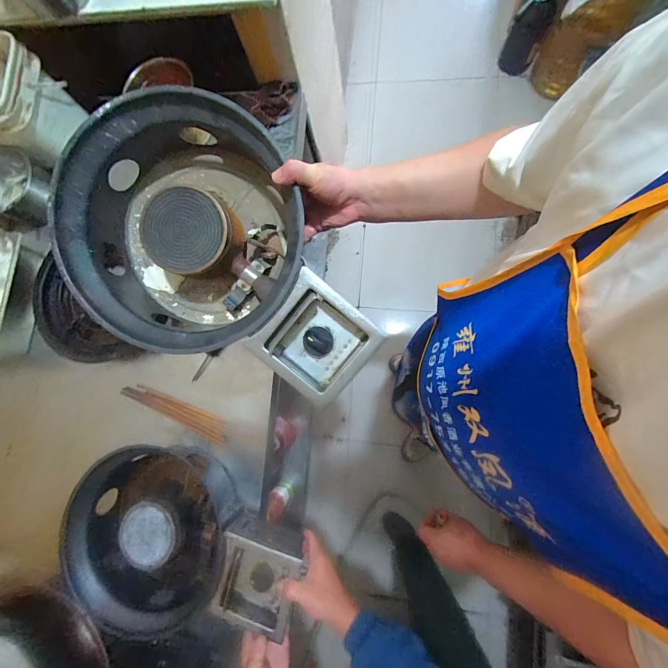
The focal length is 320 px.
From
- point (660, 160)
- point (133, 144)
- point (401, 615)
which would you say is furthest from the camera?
point (401, 615)

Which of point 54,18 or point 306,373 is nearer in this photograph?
point 306,373

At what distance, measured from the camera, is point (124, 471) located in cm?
69.2

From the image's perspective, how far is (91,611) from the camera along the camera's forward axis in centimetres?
60.0

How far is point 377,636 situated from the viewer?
504 millimetres

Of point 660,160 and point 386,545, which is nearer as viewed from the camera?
point 660,160

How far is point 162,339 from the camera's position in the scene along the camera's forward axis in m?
0.44

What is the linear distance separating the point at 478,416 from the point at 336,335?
0.21m

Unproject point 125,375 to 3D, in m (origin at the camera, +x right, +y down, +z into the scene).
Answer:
(-0.502, 0.097, 0.767)

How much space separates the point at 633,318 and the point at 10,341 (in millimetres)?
1098

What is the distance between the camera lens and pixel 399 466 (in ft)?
4.59

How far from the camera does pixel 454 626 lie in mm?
1173

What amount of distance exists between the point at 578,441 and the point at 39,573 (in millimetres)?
1206

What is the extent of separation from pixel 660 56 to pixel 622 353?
16.7cm

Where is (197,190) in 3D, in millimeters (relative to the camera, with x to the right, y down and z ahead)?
(-184, -194, 422)

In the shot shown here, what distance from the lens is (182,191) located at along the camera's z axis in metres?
0.42

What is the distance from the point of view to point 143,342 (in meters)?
0.43

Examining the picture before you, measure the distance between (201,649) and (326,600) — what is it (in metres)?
0.33

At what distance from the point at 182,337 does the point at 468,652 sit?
142.8 cm

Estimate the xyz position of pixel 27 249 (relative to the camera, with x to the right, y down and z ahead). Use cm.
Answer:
(-74.5, -20.7, 76.4)

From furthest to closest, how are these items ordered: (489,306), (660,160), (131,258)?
(131,258), (489,306), (660,160)

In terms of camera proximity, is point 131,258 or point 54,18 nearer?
point 131,258

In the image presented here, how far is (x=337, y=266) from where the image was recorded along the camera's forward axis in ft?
4.55
